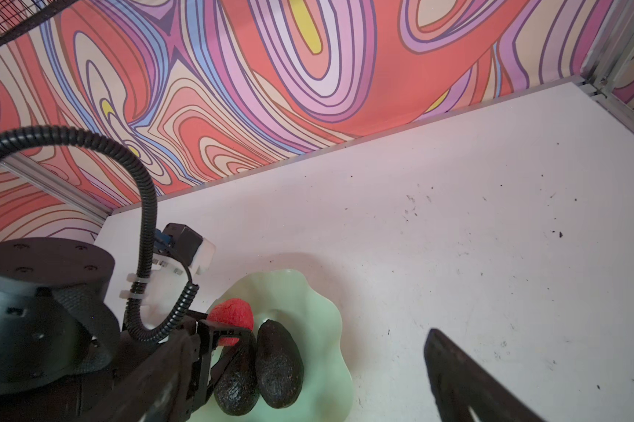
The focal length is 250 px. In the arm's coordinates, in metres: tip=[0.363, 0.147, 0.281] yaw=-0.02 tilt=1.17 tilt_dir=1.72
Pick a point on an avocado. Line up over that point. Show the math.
Avocado: at (277, 364)
Going straight down, the gripper lands at: (383, 389)
Gap right in the image: about -0.112 m
Gap up in the image: about 0.023 m
Image right, in the arm's axes = (cos(yaw), sin(yaw)) = (cos(-0.02), sin(-0.02)) = (1.000, -0.020)
Image up, in the arm's axes = (-sin(yaw), cos(yaw)) = (0.020, 1.000)
Move = gap right * image right + gap up * image up = -0.112 * (1.000, -0.020) + 0.023 * (0.020, 1.000) = (-0.112, 0.025) m
New position = tip + move = (0.363, 0.147) + (-0.112, 0.025) = (0.251, 0.172) m
Length of the move = sqrt((-0.112)^2 + 0.025^2) = 0.115 m
Already lined up (within 0.02 m)? 0.115 >= 0.02, so no
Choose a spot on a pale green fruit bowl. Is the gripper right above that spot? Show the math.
Pale green fruit bowl: at (280, 296)
Going straight down, the gripper lands at: (383, 389)
Gap right in the image: about -0.123 m
Gap up in the image: about 0.106 m
Image right, in the arm's axes = (cos(yaw), sin(yaw)) = (cos(-0.02), sin(-0.02)) = (1.000, -0.020)
Image up, in the arm's axes = (-sin(yaw), cos(yaw)) = (0.020, 1.000)
Move = gap right * image right + gap up * image up = -0.123 * (1.000, -0.020) + 0.106 * (0.020, 1.000) = (-0.121, 0.108) m
New position = tip + move = (0.363, 0.147) + (-0.121, 0.108) = (0.242, 0.255) m
Length of the move = sqrt((-0.121)^2 + 0.108^2) = 0.162 m
Lined up (within 0.02 m)? 0.162 >= 0.02, so no
